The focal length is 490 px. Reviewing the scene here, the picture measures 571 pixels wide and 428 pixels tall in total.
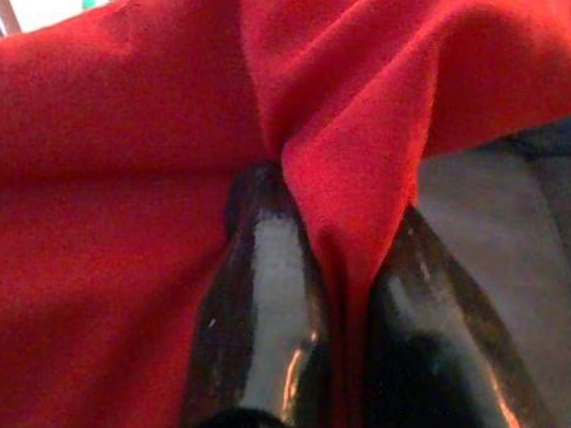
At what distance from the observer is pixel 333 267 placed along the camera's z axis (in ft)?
0.204

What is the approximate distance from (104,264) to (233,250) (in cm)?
4.2

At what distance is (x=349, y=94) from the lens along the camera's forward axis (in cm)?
7.0

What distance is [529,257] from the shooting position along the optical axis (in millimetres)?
524

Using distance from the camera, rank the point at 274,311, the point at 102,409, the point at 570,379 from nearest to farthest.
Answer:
the point at 274,311
the point at 102,409
the point at 570,379

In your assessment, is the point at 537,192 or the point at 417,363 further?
the point at 537,192

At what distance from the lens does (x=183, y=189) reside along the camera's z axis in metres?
0.101

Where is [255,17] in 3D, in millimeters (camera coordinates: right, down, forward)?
(-5, -33, 79)

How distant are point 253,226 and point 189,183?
0.040 m

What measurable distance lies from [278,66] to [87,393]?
0.066 meters

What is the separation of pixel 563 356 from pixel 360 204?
45.5 cm

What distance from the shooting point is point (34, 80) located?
0.088 metres

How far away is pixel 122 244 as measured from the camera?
0.316 ft

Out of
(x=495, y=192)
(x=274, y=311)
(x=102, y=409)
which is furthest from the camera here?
(x=495, y=192)

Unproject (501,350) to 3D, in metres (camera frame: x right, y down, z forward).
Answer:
(0.024, 0.015, 0.056)

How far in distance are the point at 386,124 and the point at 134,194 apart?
0.194 feet

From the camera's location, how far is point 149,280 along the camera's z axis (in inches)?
3.67

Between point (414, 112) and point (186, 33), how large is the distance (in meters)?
0.047

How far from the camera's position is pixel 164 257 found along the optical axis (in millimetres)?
96

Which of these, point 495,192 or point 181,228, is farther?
point 495,192

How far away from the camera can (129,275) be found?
3.66 inches

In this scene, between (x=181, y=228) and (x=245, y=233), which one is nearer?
(x=245, y=233)

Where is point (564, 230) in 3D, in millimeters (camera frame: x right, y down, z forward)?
(315, 18, 564)
